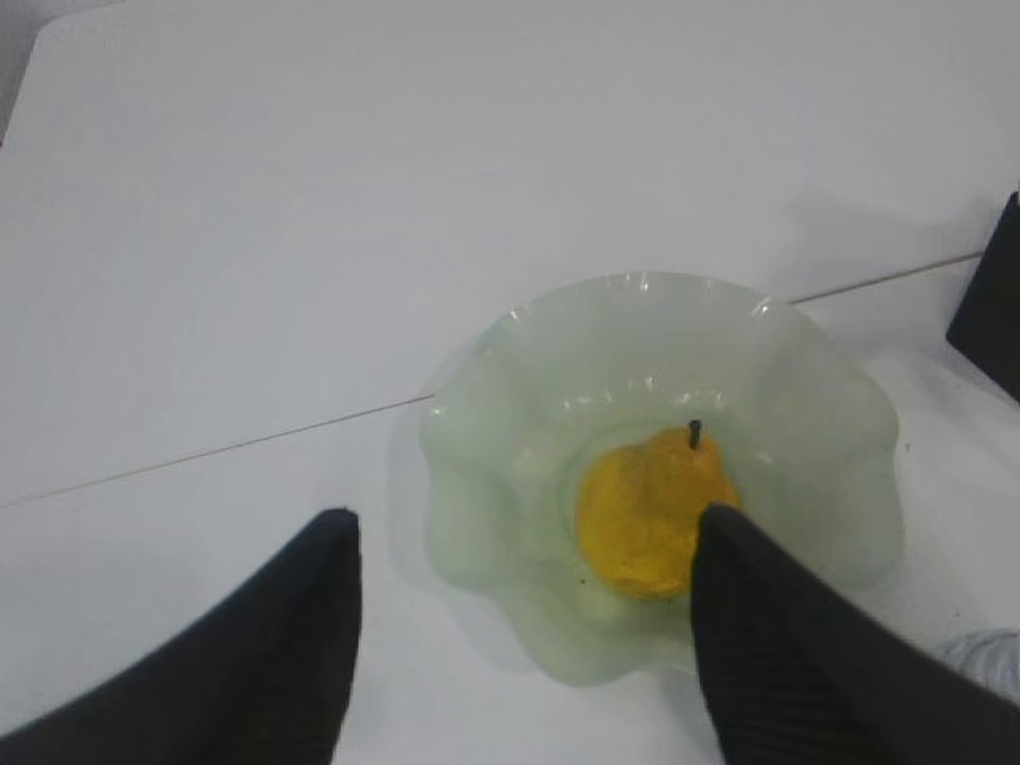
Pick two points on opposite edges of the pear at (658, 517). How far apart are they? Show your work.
Actual size ~ 7.2 cm
Opposite edges: (582, 550), (733, 485)
Size in the image = sqrt((733 - 582)**2 + (550 - 485)**2) = 164 px
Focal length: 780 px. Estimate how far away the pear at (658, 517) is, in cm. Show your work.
Depth = focal length * actual size / size in the image = 780 * 7.2 / 164 = 34.2 cm
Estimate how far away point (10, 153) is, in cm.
69.4
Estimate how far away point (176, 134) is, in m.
0.67
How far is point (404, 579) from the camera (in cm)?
39.6
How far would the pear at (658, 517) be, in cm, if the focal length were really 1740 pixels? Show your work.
Depth = focal length * actual size / size in the image = 1740 * 7.2 / 164 = 76.4 cm
